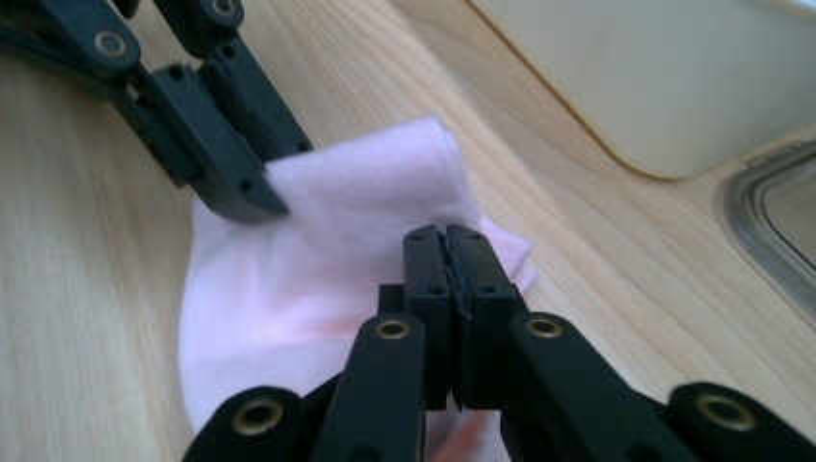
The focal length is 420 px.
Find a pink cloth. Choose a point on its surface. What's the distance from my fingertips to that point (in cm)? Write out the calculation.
Where the fingertips would meet: at (440, 255), depth ≈ 11.2 cm
Pink cloth: at (287, 274), depth ≈ 10.1 cm
Forward = object depth - fingertip depth = 10.1 - 11.2 = -1.1 cm
Right of the fingertips ≈ -3.8 cm
Down from the fingertips ≈ 0.4 cm
Distance = sqrt(forward^2 + right^2 + down^2) = sqrt((-1.1)^2 + (-3.8)^2 + 0.4^2) = 4.0 cm
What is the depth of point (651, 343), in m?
0.137
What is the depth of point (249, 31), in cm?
19.3
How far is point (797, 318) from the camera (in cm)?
14.9
